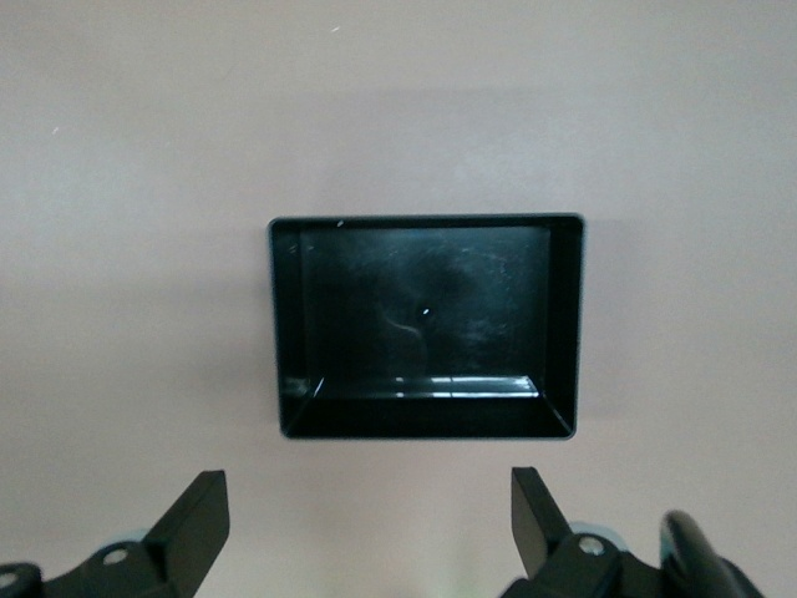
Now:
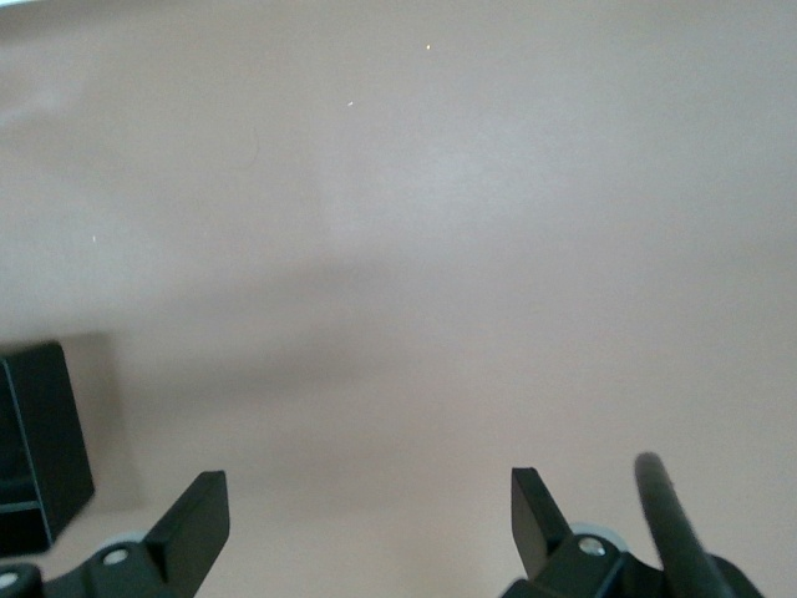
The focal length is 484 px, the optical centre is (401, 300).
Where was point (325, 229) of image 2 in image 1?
[287, 161]
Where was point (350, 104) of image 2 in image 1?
[331, 31]
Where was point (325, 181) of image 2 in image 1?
[294, 109]
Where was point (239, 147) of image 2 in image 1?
[211, 61]
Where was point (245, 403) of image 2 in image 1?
[182, 329]
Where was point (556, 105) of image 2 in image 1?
[548, 63]
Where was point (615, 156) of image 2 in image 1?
[605, 128]
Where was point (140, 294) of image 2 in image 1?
[90, 200]
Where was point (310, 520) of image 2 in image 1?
[231, 462]
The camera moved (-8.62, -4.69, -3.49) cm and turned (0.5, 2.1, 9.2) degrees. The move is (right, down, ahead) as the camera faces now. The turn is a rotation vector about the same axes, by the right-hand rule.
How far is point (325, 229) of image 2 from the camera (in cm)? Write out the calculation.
Same point in image 1: (287, 161)
Lens distortion: small
Corrected for the turn = (287, 161) rotated by (-0.5, -2.1, -9.2) degrees = (248, 186)
Shift in x = 248 - 325 = -77 px
Pixels from centre = 248 - 401 = -153 px
Depth = (focal length * move right - pixels from centre * move ahead) / shift = (484 * (-8.62) - (-153) * (-3.49)) / (-77) = (-4172.08 - 533.97) / (-77) = -4706.05 / (-77) = 61.1 cm
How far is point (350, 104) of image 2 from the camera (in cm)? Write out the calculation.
Same point in image 1: (331, 31)
Lens distortion: small
Corrected for the turn = (331, 31) rotated by (-0.5, -2.1, -9.2) degrees = (271, 51)
Shift in x = 271 - 350 = -79 px
Pixels from centre = 271 - 401 = -130 px
Depth = (focal length * move right - pixels from centre * move ahead) / shift = (484 * (-8.62) - (-130) * (-3.49)) / (-79) = (-4172.08 - 453.7) / (-79) = -4625.78 / (-79) = 58.6 cm
